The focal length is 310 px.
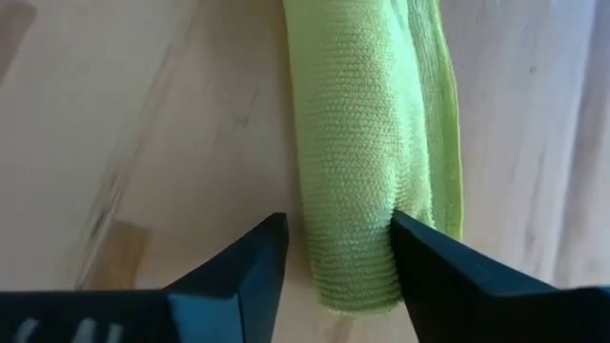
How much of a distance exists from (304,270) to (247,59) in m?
0.074

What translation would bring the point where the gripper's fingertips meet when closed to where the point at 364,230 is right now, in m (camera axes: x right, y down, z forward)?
(0.008, 0.000, -0.007)

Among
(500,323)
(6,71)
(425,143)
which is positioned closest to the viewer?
(500,323)

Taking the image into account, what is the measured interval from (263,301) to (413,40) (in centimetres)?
11.0

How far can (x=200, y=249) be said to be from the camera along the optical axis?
95 millimetres

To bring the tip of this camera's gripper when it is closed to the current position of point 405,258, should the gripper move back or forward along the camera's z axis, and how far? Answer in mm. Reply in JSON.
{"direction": "back", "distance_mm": 20}

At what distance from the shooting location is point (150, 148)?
0.094 meters

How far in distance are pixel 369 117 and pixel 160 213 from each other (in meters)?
0.074

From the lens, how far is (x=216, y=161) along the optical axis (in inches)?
3.87

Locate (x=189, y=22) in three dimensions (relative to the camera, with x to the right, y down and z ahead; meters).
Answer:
(-0.038, -0.049, 0.099)

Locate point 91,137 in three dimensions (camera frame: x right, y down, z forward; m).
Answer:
(-0.064, -0.010, 0.090)

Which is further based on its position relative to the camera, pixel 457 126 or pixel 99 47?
pixel 457 126

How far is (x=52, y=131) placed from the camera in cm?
8.8

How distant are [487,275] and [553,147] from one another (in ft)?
0.344

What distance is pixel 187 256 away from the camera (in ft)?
0.309

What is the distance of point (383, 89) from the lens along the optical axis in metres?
0.107

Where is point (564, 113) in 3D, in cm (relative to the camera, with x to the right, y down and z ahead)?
(11.5, -2.6, 13.6)

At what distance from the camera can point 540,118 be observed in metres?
0.133

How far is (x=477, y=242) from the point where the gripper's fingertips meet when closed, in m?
0.058

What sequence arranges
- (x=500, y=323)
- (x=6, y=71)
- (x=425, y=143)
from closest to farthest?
(x=500, y=323)
(x=6, y=71)
(x=425, y=143)

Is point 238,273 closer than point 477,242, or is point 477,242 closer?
point 238,273

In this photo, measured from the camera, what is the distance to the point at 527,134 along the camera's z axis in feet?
0.427

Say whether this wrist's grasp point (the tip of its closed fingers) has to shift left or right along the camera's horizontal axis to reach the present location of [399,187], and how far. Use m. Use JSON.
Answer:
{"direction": "right", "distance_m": 0.022}

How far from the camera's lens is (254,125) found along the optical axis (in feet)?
0.335

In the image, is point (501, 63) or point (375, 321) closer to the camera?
point (375, 321)

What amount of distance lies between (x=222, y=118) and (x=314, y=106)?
31 millimetres

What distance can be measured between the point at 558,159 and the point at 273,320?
0.448ft
